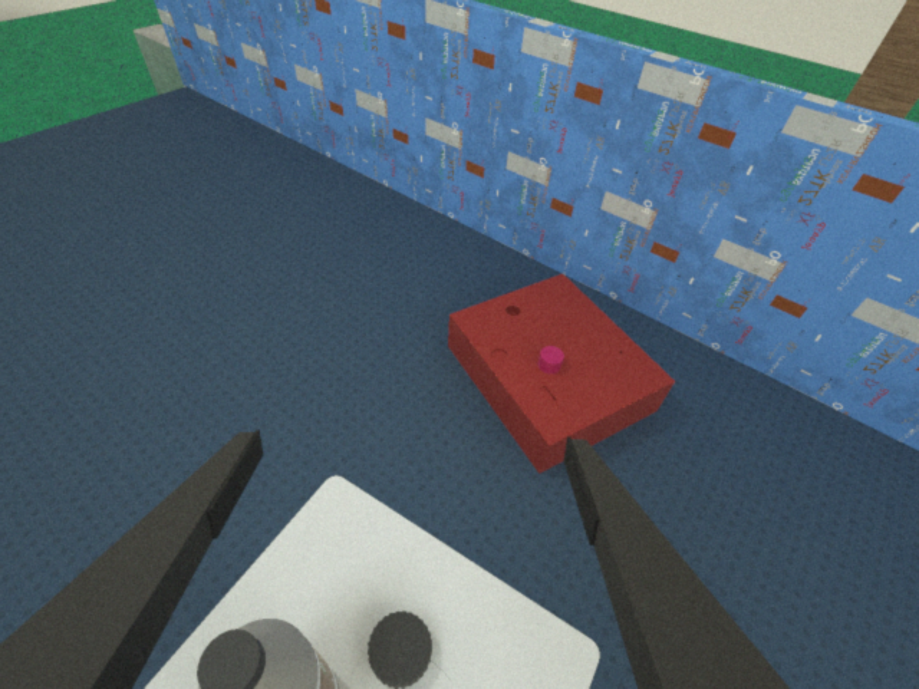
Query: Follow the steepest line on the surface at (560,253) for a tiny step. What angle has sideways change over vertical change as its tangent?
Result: 0 degrees
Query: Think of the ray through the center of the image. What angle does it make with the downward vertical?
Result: 42 degrees
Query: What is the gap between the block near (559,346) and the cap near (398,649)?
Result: 0.19 meters
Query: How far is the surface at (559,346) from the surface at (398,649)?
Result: 0.34 meters
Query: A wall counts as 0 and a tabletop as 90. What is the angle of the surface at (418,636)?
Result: 90 degrees
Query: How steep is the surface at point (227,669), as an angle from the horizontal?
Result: 0 degrees
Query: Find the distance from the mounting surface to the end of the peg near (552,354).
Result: 0.02 meters
